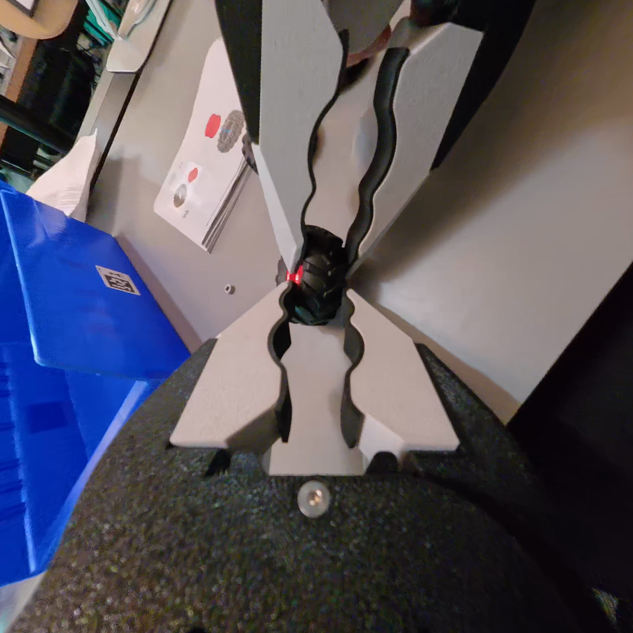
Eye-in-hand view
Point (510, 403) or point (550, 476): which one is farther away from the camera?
point (550, 476)

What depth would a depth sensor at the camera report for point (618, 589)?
16.7 centimetres

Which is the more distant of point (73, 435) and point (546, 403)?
point (73, 435)

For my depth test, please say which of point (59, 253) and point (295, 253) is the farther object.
point (59, 253)

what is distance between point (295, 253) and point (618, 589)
28.7 centimetres

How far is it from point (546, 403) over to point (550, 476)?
4.8 centimetres

